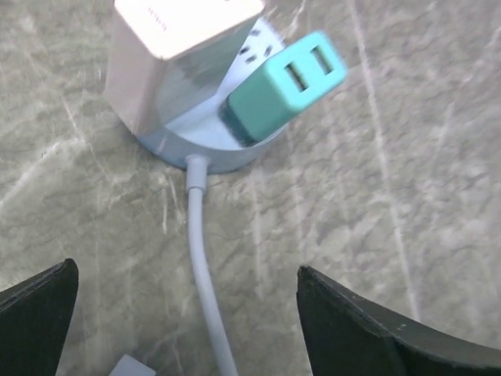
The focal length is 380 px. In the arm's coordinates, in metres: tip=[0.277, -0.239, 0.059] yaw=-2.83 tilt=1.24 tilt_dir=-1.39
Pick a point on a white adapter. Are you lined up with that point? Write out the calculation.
White adapter: at (183, 49)
Going straight down, the gripper lands at: (157, 291)
Offset right in the image ≈ -0.016 m (as if seen from straight overhead; perspective puts the point's pixel right of the landing spot)
Offset up in the image ≈ 0.068 m
Image right, in the arm's axes = (cos(yaw), sin(yaw)) = (cos(-2.83), sin(-2.83)) = (-0.952, -0.307)
Image up, in the arm's axes = (-sin(yaw), cos(yaw)) = (0.307, -0.952)
Move = offset right * image right + offset up * image up = -0.016 * (-0.952, -0.307) + 0.068 * (0.307, -0.952) = (0.036, -0.060) m
New position = tip + move = (0.277, -0.239) + (0.036, -0.060) = (0.313, -0.299) m
Length of the move = sqrt(0.036^2 + (-0.060)^2) = 0.070 m
Lined up (within 0.02 m)? 0.070 >= 0.02, so no
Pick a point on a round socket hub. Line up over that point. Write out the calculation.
Round socket hub: at (212, 159)
Going straight down, the gripper lands at: (157, 291)
Offset right in the image ≈ 0.021 m
Offset up in the image ≈ 0.067 m
Image right, in the arm's axes = (cos(yaw), sin(yaw)) = (cos(-2.83), sin(-2.83)) = (-0.952, -0.307)
Image up, in the arm's axes = (-sin(yaw), cos(yaw)) = (0.307, -0.952)
Move = offset right * image right + offset up * image up = 0.021 * (-0.952, -0.307) + 0.067 * (0.307, -0.952) = (0.001, -0.070) m
New position = tip + move = (0.277, -0.239) + (0.001, -0.070) = (0.278, -0.309) m
Length of the move = sqrt(0.001^2 + (-0.070)^2) = 0.070 m
Lined up before moving (within 0.02 m)? 0.070 >= 0.02, so no
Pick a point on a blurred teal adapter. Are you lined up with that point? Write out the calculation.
Blurred teal adapter: at (286, 83)
Going straight down, the gripper lands at: (157, 291)
Offset right in the image ≈ 0.030 m
Offset up in the image ≈ 0.073 m
Image right, in the arm's axes = (cos(yaw), sin(yaw)) = (cos(-2.83), sin(-2.83)) = (-0.952, -0.307)
Image up, in the arm's axes = (-sin(yaw), cos(yaw)) = (0.307, -0.952)
Move = offset right * image right + offset up * image up = 0.030 * (-0.952, -0.307) + 0.073 * (0.307, -0.952) = (-0.006, -0.079) m
New position = tip + move = (0.277, -0.239) + (-0.006, -0.079) = (0.271, -0.318) m
Length of the move = sqrt((-0.006)^2 + (-0.079)^2) = 0.079 m
Lined up (within 0.02 m)? 0.079 >= 0.02, so no
